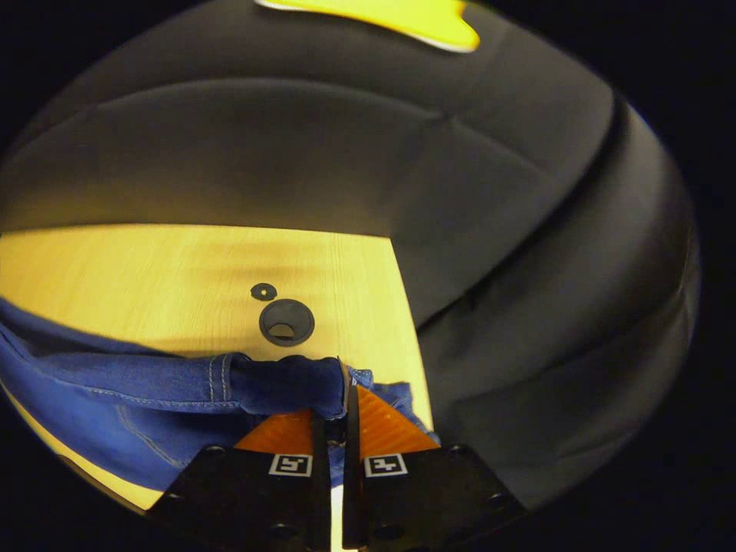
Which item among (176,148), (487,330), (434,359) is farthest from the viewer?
(434,359)

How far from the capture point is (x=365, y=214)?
0.949ft

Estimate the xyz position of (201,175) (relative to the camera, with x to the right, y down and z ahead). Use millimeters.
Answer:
(-169, -123, 193)

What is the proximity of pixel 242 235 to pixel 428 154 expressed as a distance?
0.237 meters

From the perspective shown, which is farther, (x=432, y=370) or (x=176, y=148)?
(x=432, y=370)

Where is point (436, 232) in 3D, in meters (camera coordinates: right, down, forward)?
(0.096, -0.068, 0.328)

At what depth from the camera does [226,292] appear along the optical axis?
217 mm

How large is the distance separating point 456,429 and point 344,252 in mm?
657

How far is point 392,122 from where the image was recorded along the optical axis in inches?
7.05

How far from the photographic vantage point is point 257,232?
10.96 inches

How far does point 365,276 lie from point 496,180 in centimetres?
21.0

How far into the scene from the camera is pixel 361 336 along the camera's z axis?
9.35 inches

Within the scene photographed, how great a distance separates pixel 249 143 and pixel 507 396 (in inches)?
25.81

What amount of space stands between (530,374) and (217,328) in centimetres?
52.9

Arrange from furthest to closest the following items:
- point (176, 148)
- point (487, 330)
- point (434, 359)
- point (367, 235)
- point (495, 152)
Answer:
1. point (434, 359)
2. point (487, 330)
3. point (367, 235)
4. point (495, 152)
5. point (176, 148)

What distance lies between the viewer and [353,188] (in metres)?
0.250

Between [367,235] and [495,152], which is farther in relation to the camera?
[367,235]

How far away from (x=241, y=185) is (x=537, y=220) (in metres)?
0.406

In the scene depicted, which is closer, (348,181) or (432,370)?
(348,181)

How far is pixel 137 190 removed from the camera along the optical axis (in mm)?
178

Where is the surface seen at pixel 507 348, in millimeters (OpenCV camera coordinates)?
(279, 156, 410)

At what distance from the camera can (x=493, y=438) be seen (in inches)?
16.61

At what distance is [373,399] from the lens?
0.370 ft
